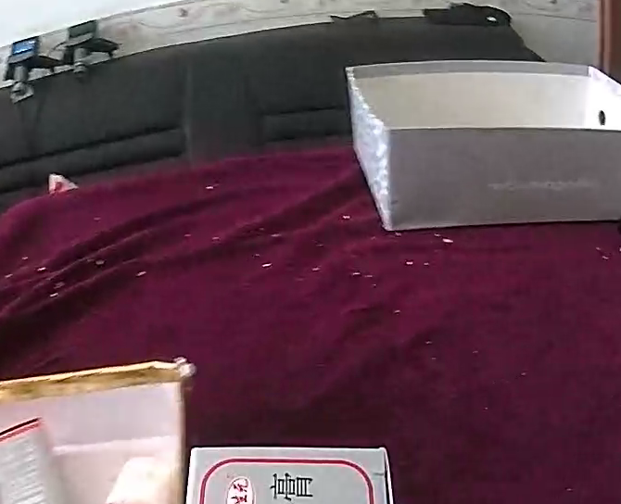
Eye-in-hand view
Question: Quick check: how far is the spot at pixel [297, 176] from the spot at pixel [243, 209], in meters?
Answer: 0.098

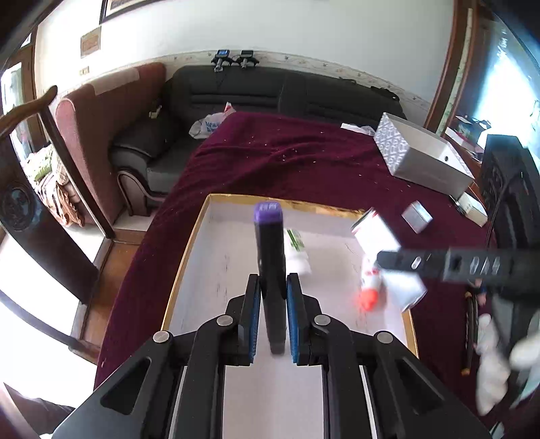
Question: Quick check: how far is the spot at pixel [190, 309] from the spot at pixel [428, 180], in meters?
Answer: 0.589

